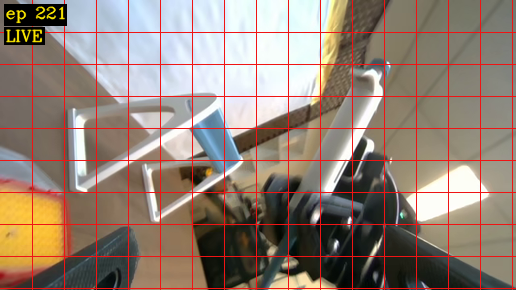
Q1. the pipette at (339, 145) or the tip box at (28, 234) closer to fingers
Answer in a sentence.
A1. Pretty sure it's the pipette.

